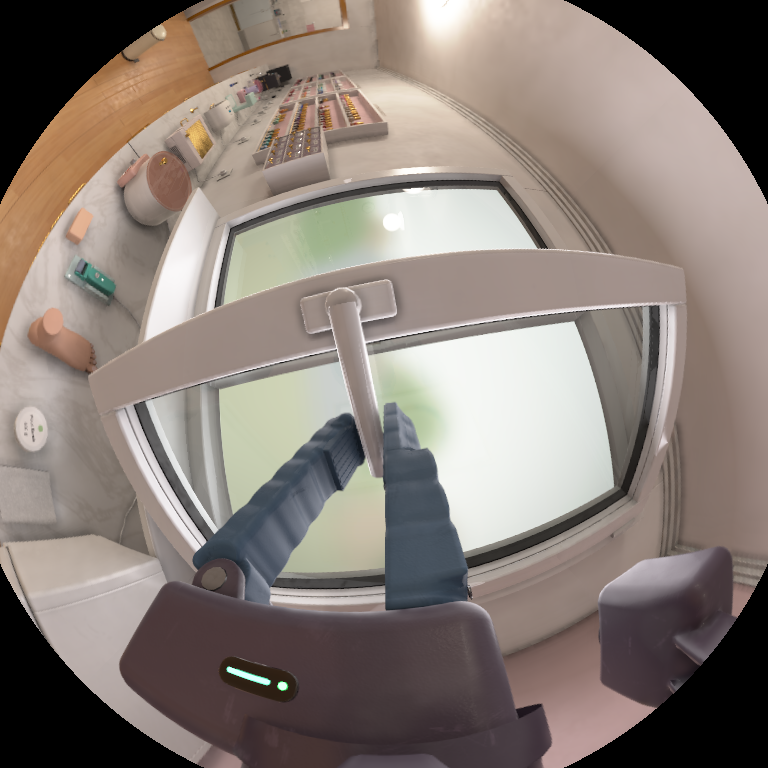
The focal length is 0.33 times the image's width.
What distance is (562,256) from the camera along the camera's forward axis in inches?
7.03

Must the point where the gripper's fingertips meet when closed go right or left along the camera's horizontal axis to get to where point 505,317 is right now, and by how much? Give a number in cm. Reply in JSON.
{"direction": "right", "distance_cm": 10.1}

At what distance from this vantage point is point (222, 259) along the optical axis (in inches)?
23.22

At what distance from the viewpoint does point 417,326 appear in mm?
194

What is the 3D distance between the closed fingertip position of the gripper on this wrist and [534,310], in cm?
16.3

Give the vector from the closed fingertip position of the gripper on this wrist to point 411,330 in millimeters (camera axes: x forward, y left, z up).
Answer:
(4, -19, 73)

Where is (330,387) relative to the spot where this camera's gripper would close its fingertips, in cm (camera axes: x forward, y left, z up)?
(33.0, 11.3, 2.4)

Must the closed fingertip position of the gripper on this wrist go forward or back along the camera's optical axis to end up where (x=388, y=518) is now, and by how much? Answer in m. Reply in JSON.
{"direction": "back", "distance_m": 0.116}

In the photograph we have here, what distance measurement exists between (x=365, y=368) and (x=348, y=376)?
0.011 metres

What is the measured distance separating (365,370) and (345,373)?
1.2 cm

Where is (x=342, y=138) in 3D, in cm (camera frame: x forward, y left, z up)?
(79.1, 19.4, 114.8)

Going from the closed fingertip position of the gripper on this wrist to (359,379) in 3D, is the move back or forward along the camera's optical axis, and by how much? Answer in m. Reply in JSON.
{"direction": "back", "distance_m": 0.040}

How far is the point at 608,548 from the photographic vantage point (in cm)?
38.4

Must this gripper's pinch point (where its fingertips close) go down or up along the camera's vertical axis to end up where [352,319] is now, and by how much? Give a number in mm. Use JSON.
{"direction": "up", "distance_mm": 68}

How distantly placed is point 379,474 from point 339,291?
12.5 centimetres

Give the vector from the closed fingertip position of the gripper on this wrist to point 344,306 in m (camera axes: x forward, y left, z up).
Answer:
(-0.052, 0.025, 0.075)

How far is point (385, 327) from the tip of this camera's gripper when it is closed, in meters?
0.075

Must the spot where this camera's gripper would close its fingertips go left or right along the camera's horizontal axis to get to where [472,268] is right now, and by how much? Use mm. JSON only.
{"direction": "right", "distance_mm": 69}

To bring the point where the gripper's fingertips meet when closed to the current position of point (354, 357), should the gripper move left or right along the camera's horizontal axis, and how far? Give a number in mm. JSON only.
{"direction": "left", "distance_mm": 19}

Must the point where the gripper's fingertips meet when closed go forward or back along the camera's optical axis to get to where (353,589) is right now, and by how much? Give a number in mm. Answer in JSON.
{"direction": "forward", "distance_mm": 147}
